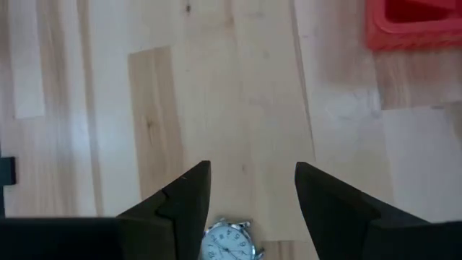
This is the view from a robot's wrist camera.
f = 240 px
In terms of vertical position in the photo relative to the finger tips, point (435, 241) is further down.
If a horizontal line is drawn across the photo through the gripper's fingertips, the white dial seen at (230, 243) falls below it.
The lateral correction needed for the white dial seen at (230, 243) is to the left.
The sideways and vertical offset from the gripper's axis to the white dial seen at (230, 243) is 0.5 inches to the left and 2.8 inches down.
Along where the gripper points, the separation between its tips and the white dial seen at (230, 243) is 1.1 inches.
